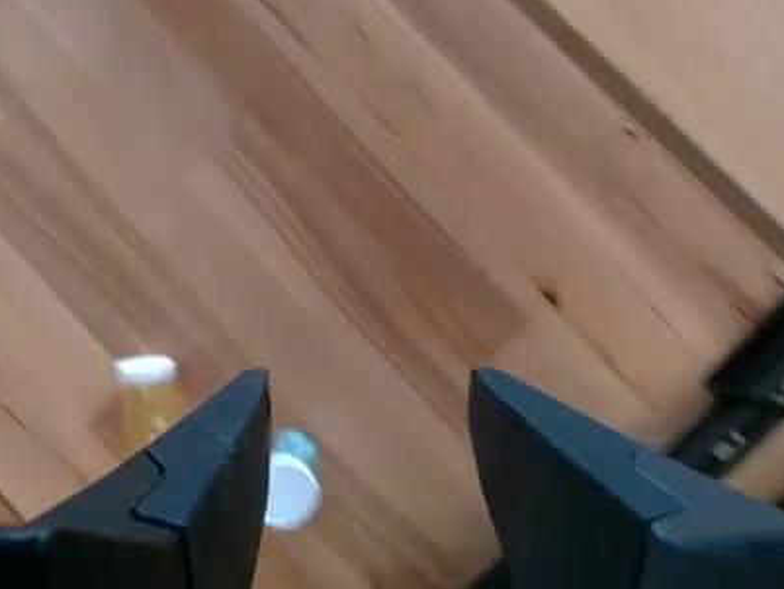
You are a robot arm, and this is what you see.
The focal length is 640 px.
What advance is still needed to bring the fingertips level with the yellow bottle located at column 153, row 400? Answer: 0.18 m
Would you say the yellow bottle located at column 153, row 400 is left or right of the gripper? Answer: left
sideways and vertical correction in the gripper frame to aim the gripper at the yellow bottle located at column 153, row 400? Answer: left: 0.10 m / down: 0.11 m
